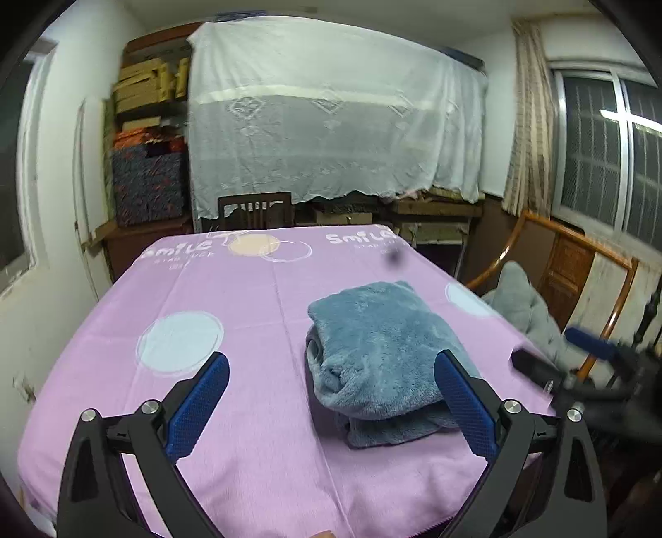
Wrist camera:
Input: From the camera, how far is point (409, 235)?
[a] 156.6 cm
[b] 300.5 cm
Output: a
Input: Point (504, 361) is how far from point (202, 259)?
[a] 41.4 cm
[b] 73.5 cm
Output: b
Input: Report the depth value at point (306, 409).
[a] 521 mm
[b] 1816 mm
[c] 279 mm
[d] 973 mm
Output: c
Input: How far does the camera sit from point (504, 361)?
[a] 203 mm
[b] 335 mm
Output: b
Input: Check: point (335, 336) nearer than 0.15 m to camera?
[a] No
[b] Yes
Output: a
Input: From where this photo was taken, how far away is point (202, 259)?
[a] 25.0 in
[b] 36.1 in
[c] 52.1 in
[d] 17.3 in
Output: a
